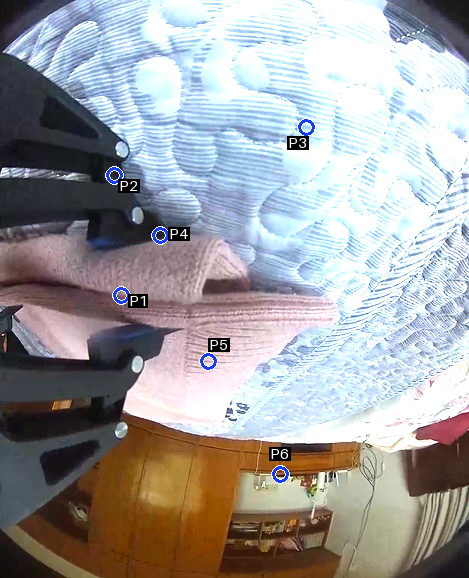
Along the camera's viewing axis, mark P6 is 137 cm out.
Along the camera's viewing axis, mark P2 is 6 cm out.
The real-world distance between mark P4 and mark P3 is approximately 7 cm.
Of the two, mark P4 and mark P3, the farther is mark P4.
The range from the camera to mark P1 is 8 cm.
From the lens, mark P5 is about 15 cm away.
